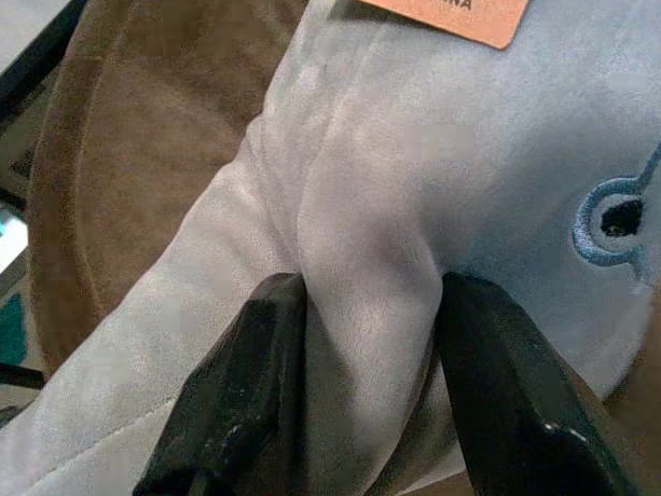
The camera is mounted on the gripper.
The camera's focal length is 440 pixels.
What depth does the camera see the point at column 568, row 387 at?
Answer: 6.1 cm
hey which is further back, the point at column 181, row 301 or the point at column 537, row 369
Answer: The point at column 181, row 301
Which is the more distant of the point at column 147, row 283 and the point at column 497, row 71?
Answer: The point at column 147, row 283
How far from the camera would you say the point at column 459, row 151 is?
Answer: 7.9 cm
Please tell me the depth of the point at column 520, row 259 as seen from the camera.
Answer: 9.0 cm
